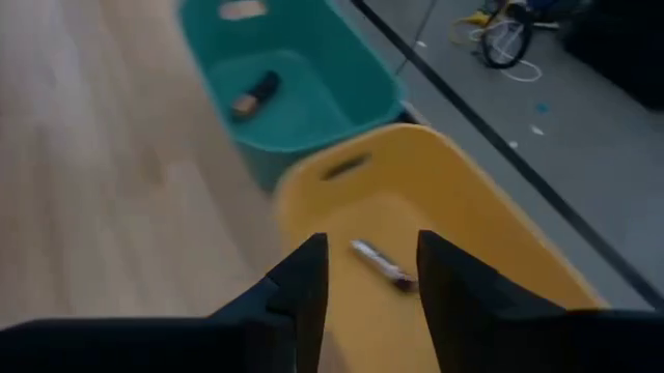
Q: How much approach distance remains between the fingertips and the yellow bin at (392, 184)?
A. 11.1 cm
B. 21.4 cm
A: A. 11.1 cm
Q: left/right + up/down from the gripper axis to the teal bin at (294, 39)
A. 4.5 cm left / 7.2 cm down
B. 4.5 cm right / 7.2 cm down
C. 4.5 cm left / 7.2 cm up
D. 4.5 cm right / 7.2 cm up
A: C. 4.5 cm left / 7.2 cm up
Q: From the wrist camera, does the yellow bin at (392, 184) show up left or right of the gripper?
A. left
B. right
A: B. right
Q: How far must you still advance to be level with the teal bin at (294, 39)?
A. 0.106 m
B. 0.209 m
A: B. 0.209 m
